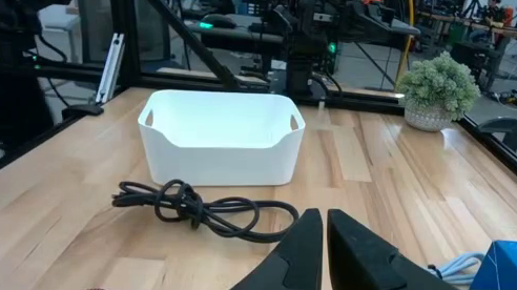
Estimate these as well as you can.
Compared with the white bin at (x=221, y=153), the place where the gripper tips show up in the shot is lower.
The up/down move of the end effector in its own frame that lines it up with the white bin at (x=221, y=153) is 7 cm down.
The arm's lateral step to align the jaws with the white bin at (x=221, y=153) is 10 cm to the left.
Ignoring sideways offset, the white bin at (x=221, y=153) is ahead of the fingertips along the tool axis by 28 cm.
